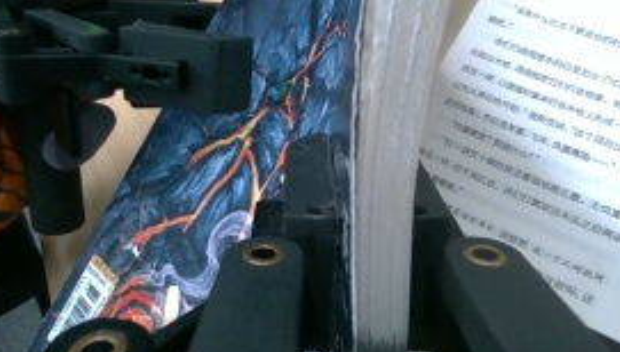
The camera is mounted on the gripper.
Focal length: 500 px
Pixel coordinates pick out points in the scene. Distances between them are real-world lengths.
pixel [268, 225] distance from pixel [422, 254] = 29 mm
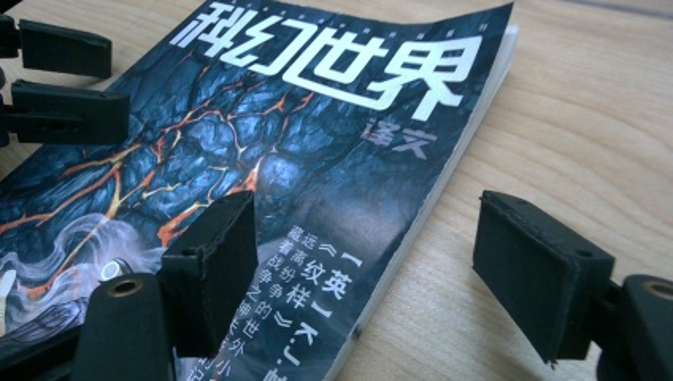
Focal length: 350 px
pixel [357, 24] distance from pixel [454, 216] = 108 mm
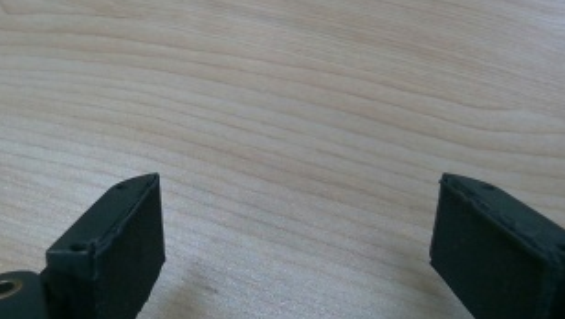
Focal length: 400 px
pixel [197, 76] distance from pixel [13, 162] = 73 mm
